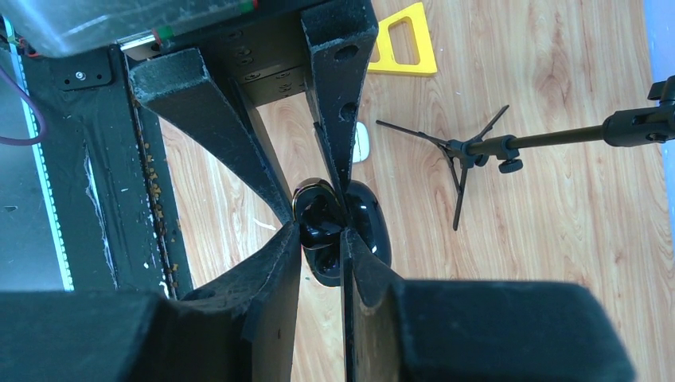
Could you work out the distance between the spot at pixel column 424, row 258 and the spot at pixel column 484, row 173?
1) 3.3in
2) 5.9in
2
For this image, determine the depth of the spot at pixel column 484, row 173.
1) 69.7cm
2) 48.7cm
2
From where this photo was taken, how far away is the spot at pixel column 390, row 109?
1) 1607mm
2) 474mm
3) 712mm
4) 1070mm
2
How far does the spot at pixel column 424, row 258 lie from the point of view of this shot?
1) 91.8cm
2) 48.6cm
2
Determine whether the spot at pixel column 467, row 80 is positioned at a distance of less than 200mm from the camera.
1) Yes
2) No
2
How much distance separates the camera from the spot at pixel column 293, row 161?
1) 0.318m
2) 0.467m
2
